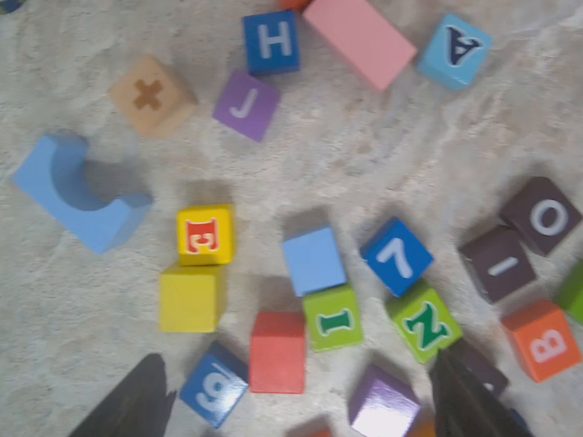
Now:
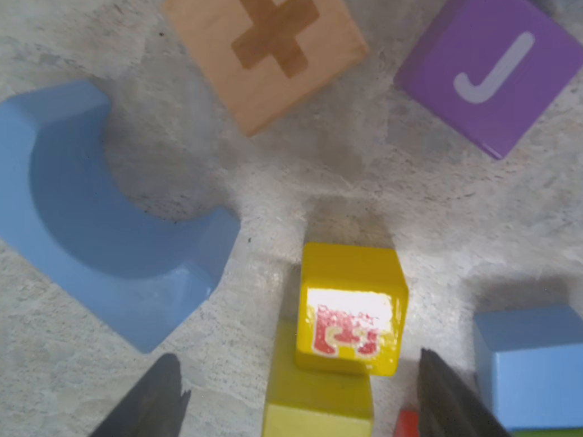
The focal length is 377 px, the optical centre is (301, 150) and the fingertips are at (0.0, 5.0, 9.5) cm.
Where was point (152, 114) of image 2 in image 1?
[108, 150]
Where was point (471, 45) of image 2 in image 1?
[234, 95]
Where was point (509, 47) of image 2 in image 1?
[248, 94]
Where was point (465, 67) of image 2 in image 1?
[233, 104]
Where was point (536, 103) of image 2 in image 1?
[266, 115]
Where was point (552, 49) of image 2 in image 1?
[266, 93]
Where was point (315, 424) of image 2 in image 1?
[184, 281]
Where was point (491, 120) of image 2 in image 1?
[250, 124]
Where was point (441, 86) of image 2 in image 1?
[226, 113]
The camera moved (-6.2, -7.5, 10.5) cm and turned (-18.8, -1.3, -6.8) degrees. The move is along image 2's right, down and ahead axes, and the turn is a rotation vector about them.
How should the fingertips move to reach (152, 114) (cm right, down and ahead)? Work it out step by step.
Match in image 1: (108, 150)
Lens distortion: small
With the camera's turn undone = (108, 150) rotated by (18.8, 1.3, 6.8) degrees = (115, -2)
Shift in y = -2 − 114 = -116 px
Pixels from centre = -2 − 150 = -152 px
Depth = (focal length × move down − pixels from centre × move ahead) / shift = (377 × (-7.5) − (-152) × 10.5) / (-116) = (-2827.5 − (-1596)) / (-116) = -1231.5 / (-116) = 10.6 cm
Right of the camera = (x − centre x) × depth / focal length = (152 − 301) × 10.6 / 377 = -4.2 cm
Down from the camera = (y − centre y) × depth / focal length = (114 − 150) × 10.6 / 377 = -1.0 cm
From the fingertips = (right, down, depth) − fingertips = (-4.2, -1.0, 10.6) − (0.0, 5.0, 9.5) = (-4.2, -6.0, 1.1) cm
Would closing now pinch that exact spot? no
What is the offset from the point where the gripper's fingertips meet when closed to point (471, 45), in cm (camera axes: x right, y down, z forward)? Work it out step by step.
Match in image 1: (234, 95)
Lens distortion: small
With the camera's turn undone = (234, 95) rotated by (18.8, 1.3, 6.8) degrees = (251, -50)
Shift in x = 251 − 471 = -220 px
Pixels from centre = 251 − 301 = -50 px
Depth = (focal length × move right − pixels from centre × move ahead) / shift = (377 × (-6.2) − (-50) × 10.5) / (-220) = (-2337.4 − (-525)) / (-220) = -1812.4 / (-220) = 8.2 cm
Right of the camera = (x − centre x) × depth / focal length = (471 − 301) × 8.2 / 377 = 3.7 cm
Down from the camera = (y − centre y) × depth / focal length = (45 − 150) × 8.2 / 377 = -2.3 cm
From the fingertips = (right, down, depth) − fingertips = (3.7, -2.3, 8.2) − (0.0, 5.0, 9.5) = (3.7, -7.3, -1.3) cm
Would closing now pinch that exact spot? no
